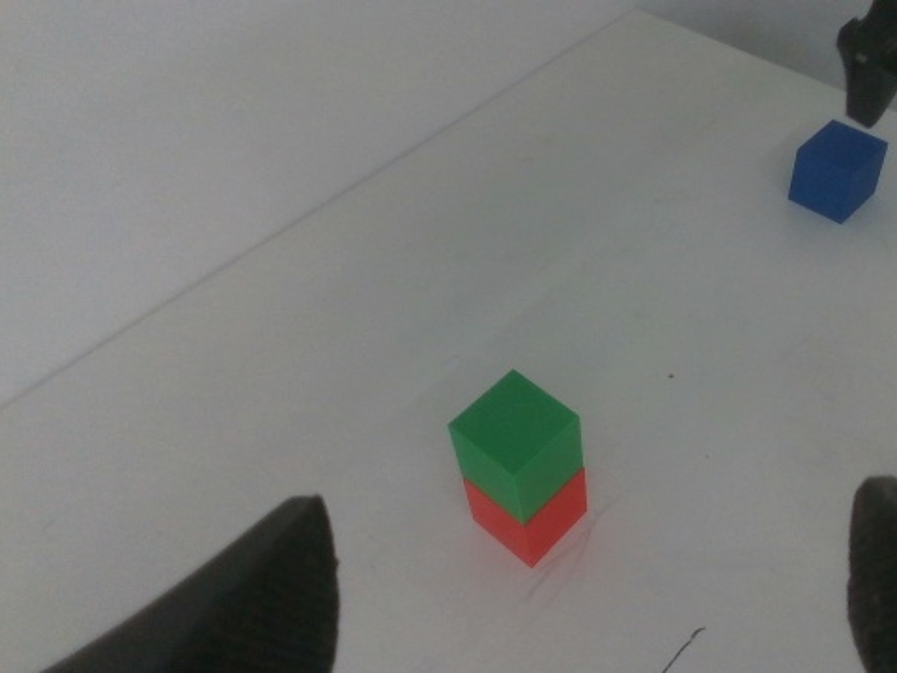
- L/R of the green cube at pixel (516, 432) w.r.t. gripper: Left.
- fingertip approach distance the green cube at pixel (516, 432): 29.8 centimeters.
